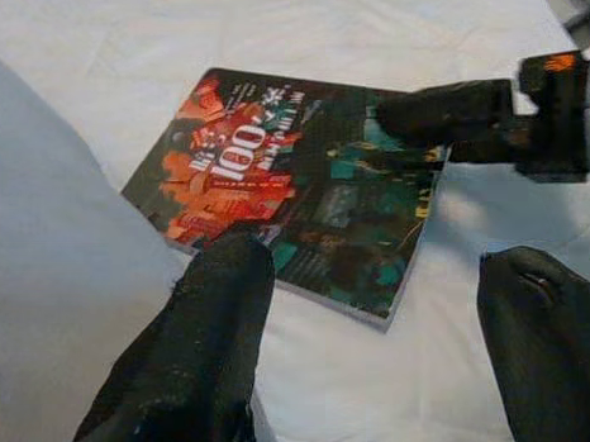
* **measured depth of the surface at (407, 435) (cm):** 27.1
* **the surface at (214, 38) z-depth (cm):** 48.7
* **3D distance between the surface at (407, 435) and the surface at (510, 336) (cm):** 21.1
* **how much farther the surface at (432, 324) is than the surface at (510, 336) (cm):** 21.4
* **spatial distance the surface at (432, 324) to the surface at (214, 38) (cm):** 33.5
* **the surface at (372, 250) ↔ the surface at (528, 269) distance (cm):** 22.7
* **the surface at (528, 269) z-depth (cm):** 8.6
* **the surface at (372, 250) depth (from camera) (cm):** 31.3
